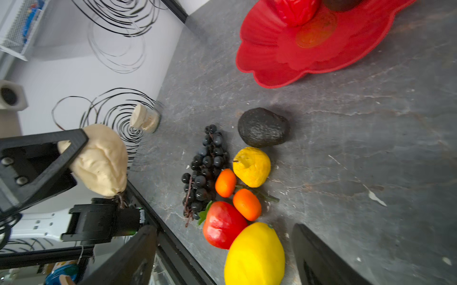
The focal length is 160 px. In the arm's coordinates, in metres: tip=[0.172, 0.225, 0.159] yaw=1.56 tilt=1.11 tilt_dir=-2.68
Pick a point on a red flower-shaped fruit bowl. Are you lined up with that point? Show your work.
Red flower-shaped fruit bowl: pixel (281, 52)
Where the gripper would land if lowered vertically: (304, 228)
Error right in the picture ≈ 0.021 m, after correcting for the viewing angle (in raw pixels, the point is left of the landing spot)
Error up in the picture ≈ 0.273 m
Picture right, in the arm's axes = (cos(yaw), sin(yaw)) = (cos(1.56), sin(1.56)) = (0.011, 1.000)
Picture up, in the arm's axes = (-sin(yaw), cos(yaw)) = (-1.000, 0.011)
Move = error right × picture right + error up × picture up = 0.021 × (0.011, 1.000) + 0.273 × (-1.000, 0.011) = (-0.273, 0.024) m
Goal = tip + move = (0.172, 0.225) + (-0.273, 0.024) = (-0.101, 0.249) m
Distance to move = √((-0.273)² + 0.024²) = 0.274 m
Lined up (within 0.02 m)? 0.274 ≥ 0.02, so no
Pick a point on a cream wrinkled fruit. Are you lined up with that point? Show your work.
Cream wrinkled fruit: pixel (99, 165)
Where the gripper would land if lowered vertically: (304, 228)
Error right in the picture ≈ -0.153 m
Error up in the picture ≈ 0.062 m
Picture right, in the arm's axes = (cos(yaw), sin(yaw)) = (cos(1.56), sin(1.56)) = (0.011, 1.000)
Picture up, in the arm's axes = (-sin(yaw), cos(yaw)) = (-1.000, 0.011)
Move = error right × picture right + error up × picture up = -0.153 × (0.011, 1.000) + 0.062 × (-1.000, 0.011) = (-0.064, -0.152) m
Goal = tip + move = (0.172, 0.225) + (-0.064, -0.152) = (0.108, 0.073) m
Distance to move = √((-0.064)² + (-0.152)²) = 0.165 m
Lined up (within 0.02 m)? 0.165 ≥ 0.02, so no
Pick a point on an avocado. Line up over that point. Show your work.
Avocado: pixel (264, 128)
Where the gripper would land if lowered vertically: (304, 228)
Error right in the picture ≈ -0.011 m
Error up in the picture ≈ 0.115 m
Picture right, in the arm's axes = (cos(yaw), sin(yaw)) = (cos(1.56), sin(1.56)) = (0.011, 1.000)
Picture up, in the arm's axes = (-sin(yaw), cos(yaw)) = (-1.000, 0.011)
Move = error right × picture right + error up × picture up = -0.011 × (0.011, 1.000) + 0.115 × (-1.000, 0.011) = (-0.115, -0.010) m
Goal = tip + move = (0.172, 0.225) + (-0.115, -0.010) = (0.057, 0.215) m
Distance to move = √((-0.115)² + (-0.010)²) = 0.115 m
Already lined up (within 0.02 m)? 0.115 ≥ 0.02, so no
